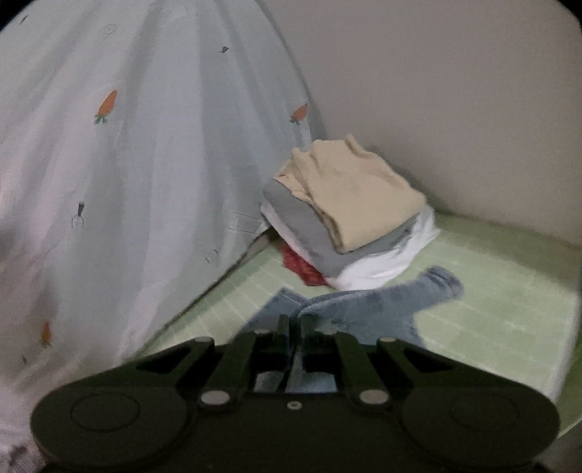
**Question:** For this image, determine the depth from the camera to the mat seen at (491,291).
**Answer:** approx. 12.7 inches

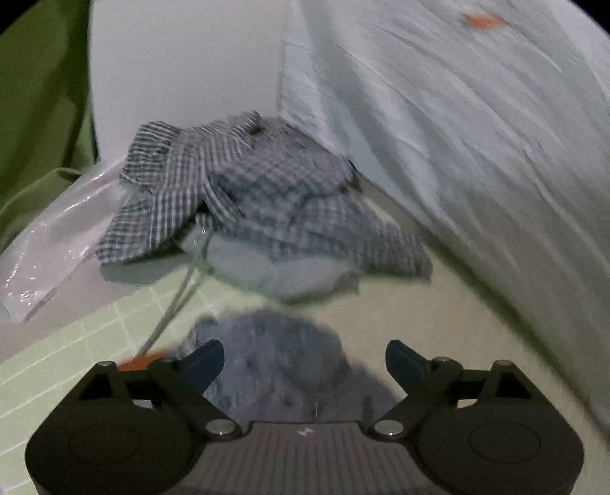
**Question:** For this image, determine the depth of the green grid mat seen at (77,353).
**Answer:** approx. 7.8 inches

